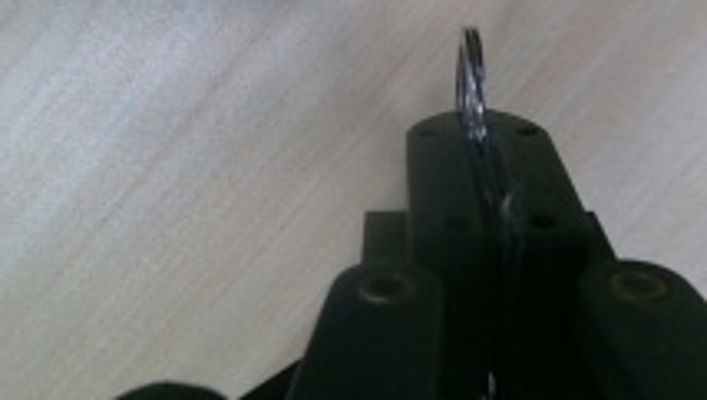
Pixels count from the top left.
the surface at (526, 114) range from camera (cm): 14.6
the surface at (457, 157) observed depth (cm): 10.3
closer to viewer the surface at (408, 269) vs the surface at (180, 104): surface at (408, 269)
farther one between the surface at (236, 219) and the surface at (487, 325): surface at (236, 219)
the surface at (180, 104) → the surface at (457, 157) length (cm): 6.4
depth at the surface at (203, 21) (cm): 13.8
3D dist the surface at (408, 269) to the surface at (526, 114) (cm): 7.9
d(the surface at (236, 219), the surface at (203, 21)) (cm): 4.0
